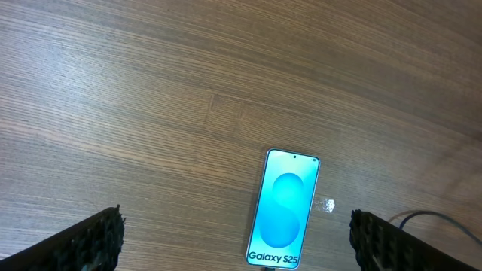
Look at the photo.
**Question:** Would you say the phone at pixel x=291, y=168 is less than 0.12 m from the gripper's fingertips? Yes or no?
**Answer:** No.

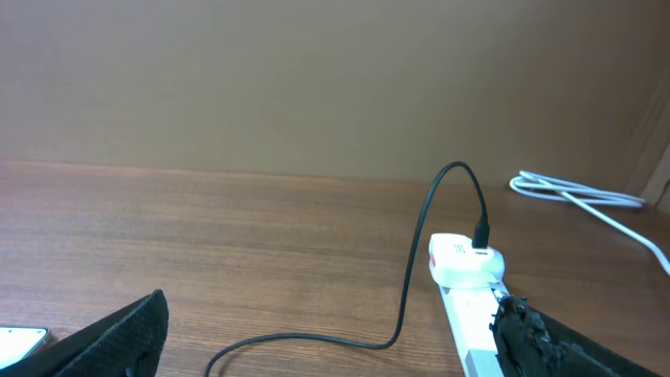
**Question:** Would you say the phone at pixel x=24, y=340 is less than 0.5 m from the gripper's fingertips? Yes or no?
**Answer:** Yes.

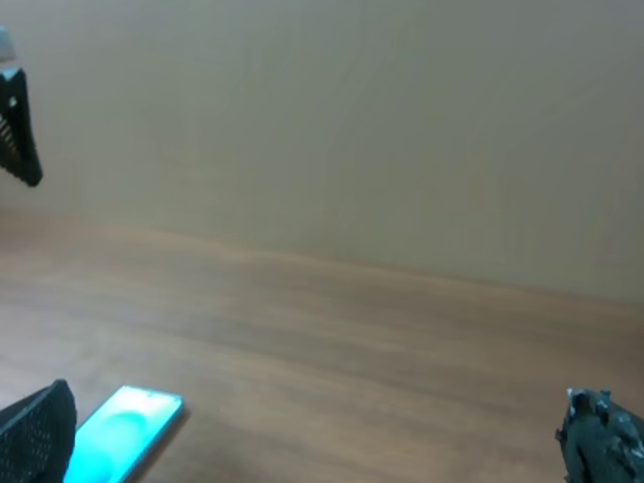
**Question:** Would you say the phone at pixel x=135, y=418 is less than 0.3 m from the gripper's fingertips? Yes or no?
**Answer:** No.

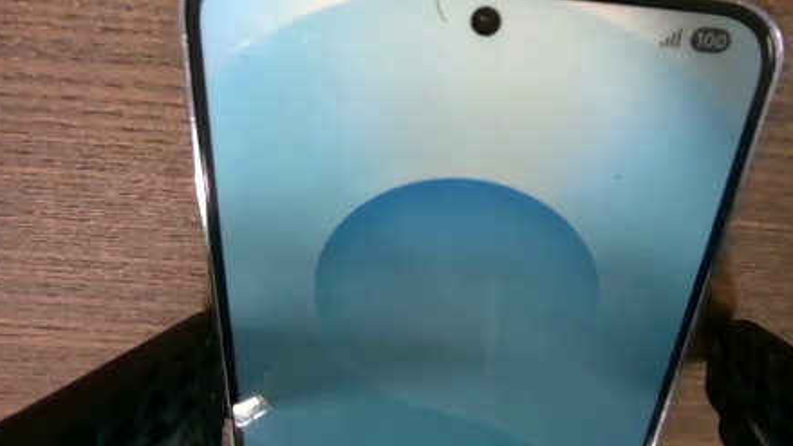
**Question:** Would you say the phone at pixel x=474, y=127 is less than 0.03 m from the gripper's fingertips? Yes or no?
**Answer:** No.

